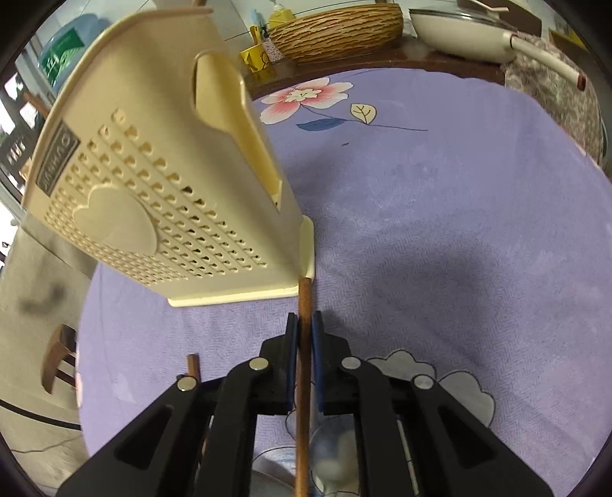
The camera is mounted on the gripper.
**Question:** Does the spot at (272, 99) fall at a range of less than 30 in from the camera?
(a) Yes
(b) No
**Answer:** a

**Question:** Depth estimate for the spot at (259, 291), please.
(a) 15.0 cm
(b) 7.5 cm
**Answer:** a

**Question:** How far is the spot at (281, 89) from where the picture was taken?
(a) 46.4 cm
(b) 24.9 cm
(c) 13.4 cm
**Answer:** a

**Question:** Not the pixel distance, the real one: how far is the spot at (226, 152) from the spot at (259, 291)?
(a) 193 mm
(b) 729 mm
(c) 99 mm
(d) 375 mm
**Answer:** c

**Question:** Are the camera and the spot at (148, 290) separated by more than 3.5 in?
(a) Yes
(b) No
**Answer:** a

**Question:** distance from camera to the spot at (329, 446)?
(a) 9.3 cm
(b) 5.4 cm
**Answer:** a

